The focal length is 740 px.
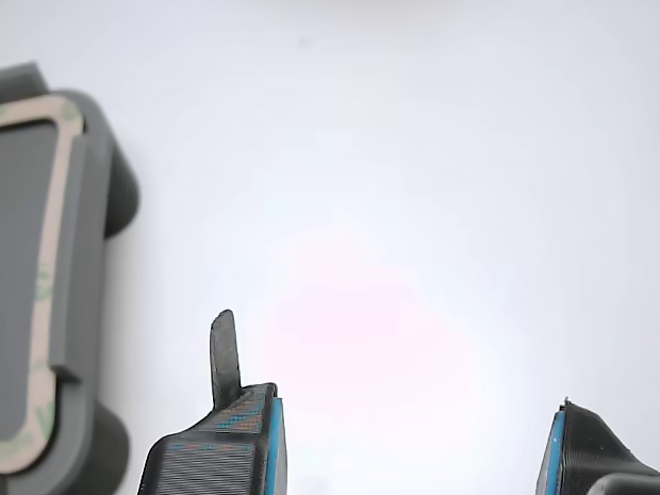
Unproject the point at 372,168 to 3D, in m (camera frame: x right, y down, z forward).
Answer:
(0.019, -0.035, 0.329)

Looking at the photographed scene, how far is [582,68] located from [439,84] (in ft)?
0.259

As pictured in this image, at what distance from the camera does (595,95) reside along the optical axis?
0.343 metres

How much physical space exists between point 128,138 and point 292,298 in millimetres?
120

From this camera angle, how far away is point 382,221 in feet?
1.038

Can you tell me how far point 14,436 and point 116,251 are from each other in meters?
0.114

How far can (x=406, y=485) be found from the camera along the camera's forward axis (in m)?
0.267

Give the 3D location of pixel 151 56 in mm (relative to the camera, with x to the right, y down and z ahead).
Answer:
(-95, -102, 369)

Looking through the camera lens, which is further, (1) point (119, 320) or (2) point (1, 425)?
(1) point (119, 320)

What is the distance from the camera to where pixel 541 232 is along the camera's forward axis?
1.019ft

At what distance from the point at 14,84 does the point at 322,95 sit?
15.0 cm

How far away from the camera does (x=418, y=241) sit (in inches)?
12.26

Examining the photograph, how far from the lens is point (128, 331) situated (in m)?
0.300

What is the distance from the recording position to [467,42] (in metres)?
0.361

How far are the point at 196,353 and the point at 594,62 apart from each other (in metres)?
0.247

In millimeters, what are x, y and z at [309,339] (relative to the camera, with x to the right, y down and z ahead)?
(-8, 37, 295)

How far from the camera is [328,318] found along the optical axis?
0.298 metres

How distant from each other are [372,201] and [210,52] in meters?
0.124

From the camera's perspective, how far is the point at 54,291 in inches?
9.16

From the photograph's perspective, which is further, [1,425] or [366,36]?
[366,36]
